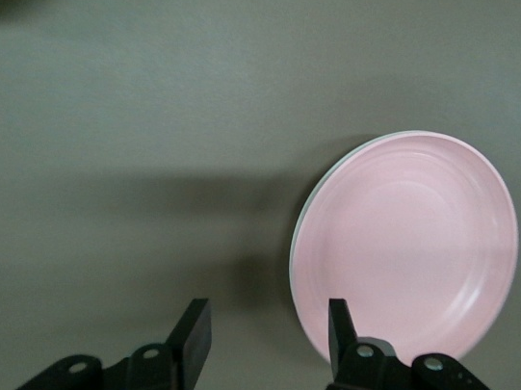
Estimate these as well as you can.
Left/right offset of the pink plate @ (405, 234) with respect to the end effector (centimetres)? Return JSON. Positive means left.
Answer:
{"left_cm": -10.5}
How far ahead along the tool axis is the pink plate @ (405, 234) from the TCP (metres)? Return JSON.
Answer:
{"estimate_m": 0.146}
